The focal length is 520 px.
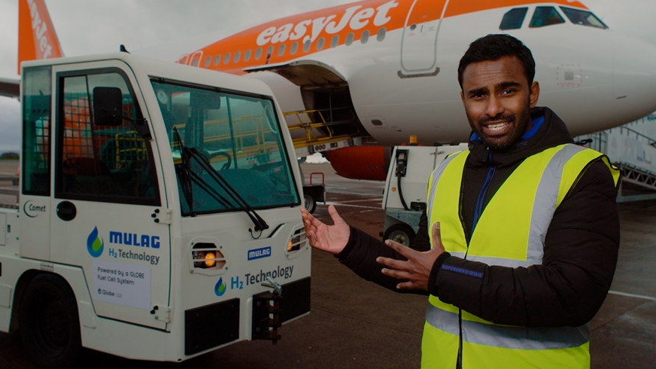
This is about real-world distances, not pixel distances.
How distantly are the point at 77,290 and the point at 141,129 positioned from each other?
1223 mm

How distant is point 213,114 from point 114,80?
0.70 meters

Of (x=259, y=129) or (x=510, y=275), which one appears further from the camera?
(x=259, y=129)

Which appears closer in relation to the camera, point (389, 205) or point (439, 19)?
point (389, 205)

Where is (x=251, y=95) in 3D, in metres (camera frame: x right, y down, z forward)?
(-0.62, -0.72, 4.21)

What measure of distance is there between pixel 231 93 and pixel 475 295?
3041 millimetres

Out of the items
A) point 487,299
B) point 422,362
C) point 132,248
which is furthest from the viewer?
point 132,248

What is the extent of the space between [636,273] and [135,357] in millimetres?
7023

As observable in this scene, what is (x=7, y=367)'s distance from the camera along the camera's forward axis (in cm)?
405

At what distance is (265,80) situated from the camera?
1218 cm

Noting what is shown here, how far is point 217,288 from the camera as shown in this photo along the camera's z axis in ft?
11.1

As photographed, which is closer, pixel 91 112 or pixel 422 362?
pixel 422 362

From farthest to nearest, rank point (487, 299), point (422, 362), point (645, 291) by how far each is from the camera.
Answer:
point (645, 291), point (422, 362), point (487, 299)

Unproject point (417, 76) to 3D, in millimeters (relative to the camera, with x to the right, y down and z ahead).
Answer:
(1665, -2016, 9654)

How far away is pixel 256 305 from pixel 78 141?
173 cm

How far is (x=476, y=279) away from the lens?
57.0 inches

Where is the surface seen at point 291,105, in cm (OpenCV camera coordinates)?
(-84, -181, 1197)

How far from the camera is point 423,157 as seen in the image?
788cm

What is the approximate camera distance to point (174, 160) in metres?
3.43

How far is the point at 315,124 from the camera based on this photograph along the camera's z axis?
1112cm

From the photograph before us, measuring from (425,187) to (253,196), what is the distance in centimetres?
440

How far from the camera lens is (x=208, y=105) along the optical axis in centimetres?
384

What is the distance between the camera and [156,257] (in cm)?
326
